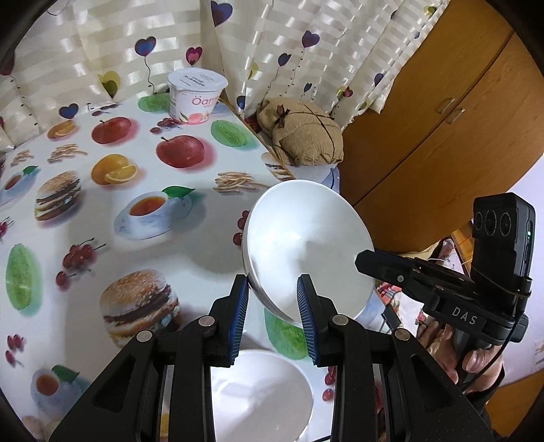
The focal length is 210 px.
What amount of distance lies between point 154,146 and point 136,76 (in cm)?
20.5

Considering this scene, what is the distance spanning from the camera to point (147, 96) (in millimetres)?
347

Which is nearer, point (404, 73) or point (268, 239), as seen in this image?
point (268, 239)

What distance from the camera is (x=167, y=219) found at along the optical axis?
0.245 m

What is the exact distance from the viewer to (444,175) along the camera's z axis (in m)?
0.625

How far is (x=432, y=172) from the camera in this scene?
66.2 cm

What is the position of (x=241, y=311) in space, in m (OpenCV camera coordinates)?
(-0.014, 0.040, 0.095)

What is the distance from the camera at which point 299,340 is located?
235mm

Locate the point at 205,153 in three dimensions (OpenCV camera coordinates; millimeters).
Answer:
(-109, -125, 325)

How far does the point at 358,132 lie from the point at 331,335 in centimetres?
98.4

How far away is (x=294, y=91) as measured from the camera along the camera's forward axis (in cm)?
65.7

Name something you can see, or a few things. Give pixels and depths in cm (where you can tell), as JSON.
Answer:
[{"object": "yogurt tub", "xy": [197, 93], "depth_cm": 28.8}, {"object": "fruit-and-burger-patterned desk", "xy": [85, 210]}, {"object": "white bowl", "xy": [306, 244], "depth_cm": 18.3}]

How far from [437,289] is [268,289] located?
0.118 meters

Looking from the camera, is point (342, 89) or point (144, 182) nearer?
point (144, 182)

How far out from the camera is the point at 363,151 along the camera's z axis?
866 millimetres

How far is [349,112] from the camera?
721 millimetres

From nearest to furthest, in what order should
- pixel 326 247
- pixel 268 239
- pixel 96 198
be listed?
pixel 268 239, pixel 326 247, pixel 96 198

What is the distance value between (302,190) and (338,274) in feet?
0.253
